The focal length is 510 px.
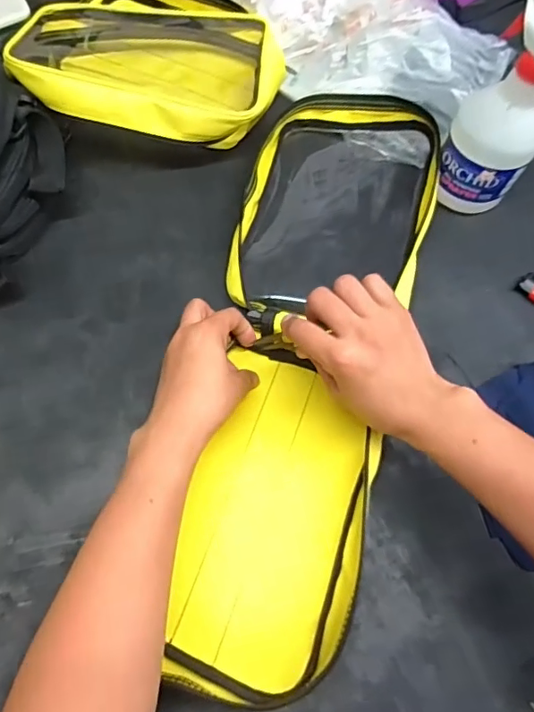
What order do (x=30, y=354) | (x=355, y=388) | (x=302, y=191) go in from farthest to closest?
(x=302, y=191) → (x=30, y=354) → (x=355, y=388)

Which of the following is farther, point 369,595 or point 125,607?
point 369,595

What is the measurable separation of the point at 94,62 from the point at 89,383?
1.239ft

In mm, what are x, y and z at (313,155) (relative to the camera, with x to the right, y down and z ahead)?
(47, -213, 546)

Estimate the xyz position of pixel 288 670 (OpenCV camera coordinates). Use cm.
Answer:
(1.3, 20.9, 35.1)

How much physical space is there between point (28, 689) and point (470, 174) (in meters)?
0.512

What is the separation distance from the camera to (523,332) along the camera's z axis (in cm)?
48.7

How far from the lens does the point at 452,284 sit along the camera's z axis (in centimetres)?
49.9

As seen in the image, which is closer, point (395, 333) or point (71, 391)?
point (395, 333)

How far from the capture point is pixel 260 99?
0.491m

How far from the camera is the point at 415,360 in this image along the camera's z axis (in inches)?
14.09

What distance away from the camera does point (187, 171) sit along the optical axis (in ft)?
1.740

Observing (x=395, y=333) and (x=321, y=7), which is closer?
(x=395, y=333)

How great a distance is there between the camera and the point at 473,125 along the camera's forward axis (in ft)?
1.530

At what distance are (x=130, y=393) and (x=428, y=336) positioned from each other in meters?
0.272

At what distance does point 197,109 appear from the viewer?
1.542 feet

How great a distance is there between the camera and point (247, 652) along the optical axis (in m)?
0.358

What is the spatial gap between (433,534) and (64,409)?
309 mm

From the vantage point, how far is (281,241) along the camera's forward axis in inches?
19.75

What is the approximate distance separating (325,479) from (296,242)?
22.6 cm

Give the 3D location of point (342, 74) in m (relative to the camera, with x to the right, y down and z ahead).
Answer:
(0.079, -0.303, 0.553)

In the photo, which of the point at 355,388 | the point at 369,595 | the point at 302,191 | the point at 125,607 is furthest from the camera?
the point at 302,191

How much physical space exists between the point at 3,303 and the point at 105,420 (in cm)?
15.7
